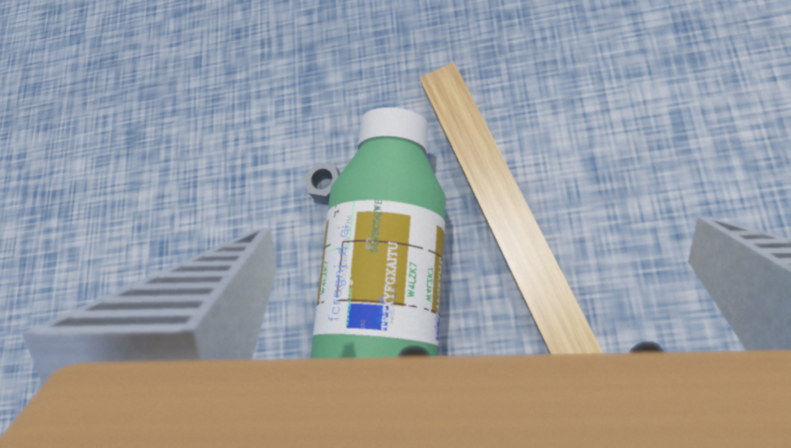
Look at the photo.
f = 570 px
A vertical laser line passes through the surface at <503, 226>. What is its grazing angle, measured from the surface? 90 degrees
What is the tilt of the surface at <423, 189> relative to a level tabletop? 47 degrees
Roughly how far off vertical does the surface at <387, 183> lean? 78 degrees
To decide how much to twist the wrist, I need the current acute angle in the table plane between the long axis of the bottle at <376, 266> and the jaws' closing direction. 85 degrees
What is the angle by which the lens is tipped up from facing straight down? 21 degrees
